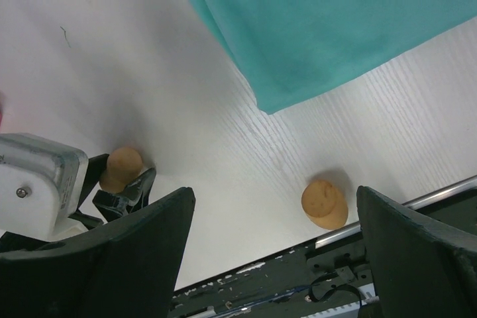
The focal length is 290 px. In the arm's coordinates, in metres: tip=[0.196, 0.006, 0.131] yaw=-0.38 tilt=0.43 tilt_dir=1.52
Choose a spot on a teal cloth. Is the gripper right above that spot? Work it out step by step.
Teal cloth: at (301, 44)
Spot straight below the gripper: (294, 114)
Offset right in the picture ~ 0.006 m
Offset up in the picture ~ 0.061 m
Picture right, in the arm's axes = (cos(yaw), sin(yaw)) = (cos(-0.38), sin(-0.38)) = (0.929, -0.371)
Picture up, in the arm's axes = (-sin(yaw), cos(yaw)) = (0.371, 0.929)
Move = offset right * picture right + offset up * picture up = 0.006 * (0.929, -0.371) + 0.061 * (0.371, 0.929) = (0.028, 0.054) m
New position = tip + move = (0.196, 0.006) + (0.028, 0.054) = (0.224, 0.060) m
Distance to move = sqrt(0.028**2 + 0.054**2) = 0.061 m
Lined up (within 0.02 m)? 0.061 >= 0.02, so no
